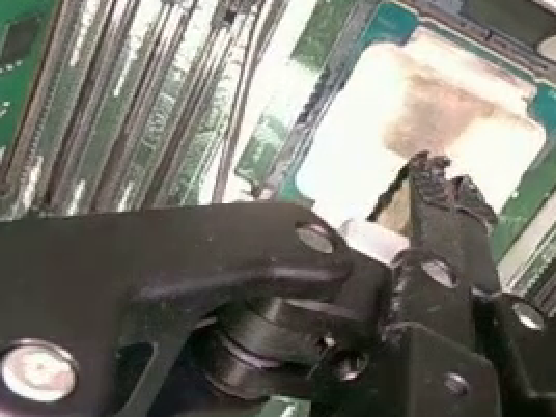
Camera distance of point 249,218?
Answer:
About 111 millimetres
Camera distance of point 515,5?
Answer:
About 160 millimetres
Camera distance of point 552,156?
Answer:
About 176 millimetres
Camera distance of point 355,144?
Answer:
About 172 millimetres
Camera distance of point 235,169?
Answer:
About 185 millimetres
